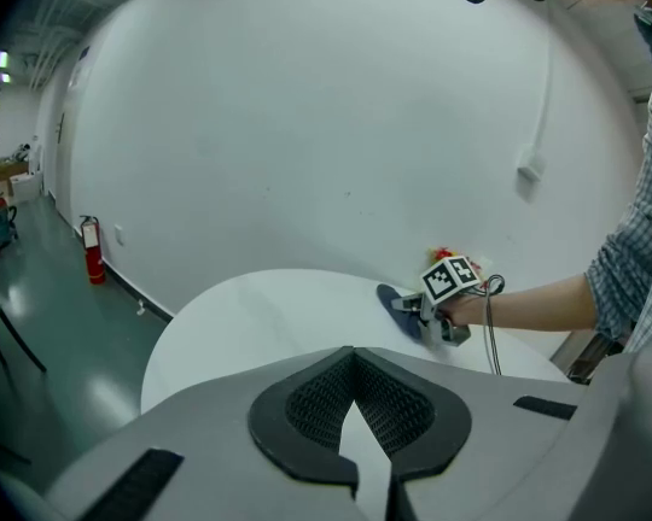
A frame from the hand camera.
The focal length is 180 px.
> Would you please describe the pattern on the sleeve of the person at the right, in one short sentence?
The sleeve has a checked pattern.
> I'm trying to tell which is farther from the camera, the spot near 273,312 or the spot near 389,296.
the spot near 389,296
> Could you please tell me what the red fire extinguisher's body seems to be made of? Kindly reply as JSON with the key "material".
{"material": "metal"}
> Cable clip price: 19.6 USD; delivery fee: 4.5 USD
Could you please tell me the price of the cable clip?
19.6 USD
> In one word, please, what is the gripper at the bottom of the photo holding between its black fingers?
Nothing
